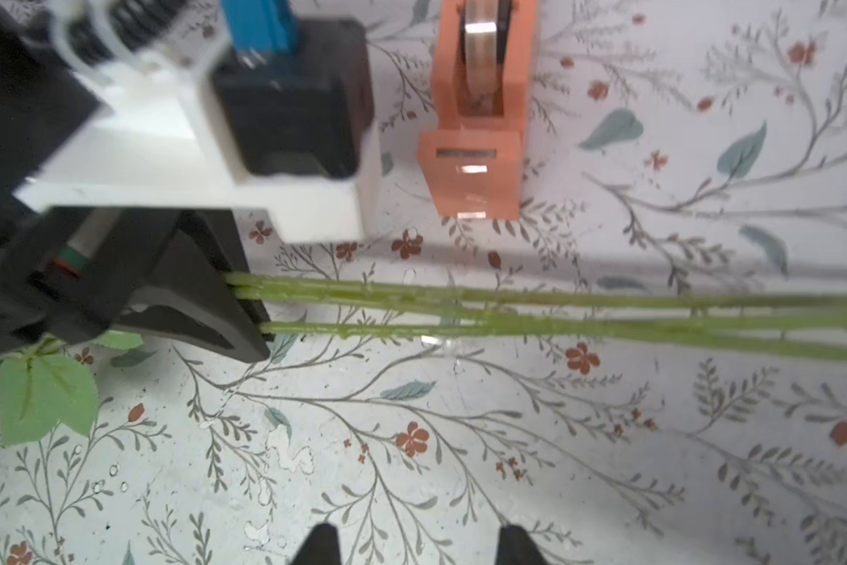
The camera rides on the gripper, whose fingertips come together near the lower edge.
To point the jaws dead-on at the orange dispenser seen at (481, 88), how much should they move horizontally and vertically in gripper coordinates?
right 2.7 centimeters / up 8.0 centimeters
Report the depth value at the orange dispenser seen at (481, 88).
20.6 centimeters
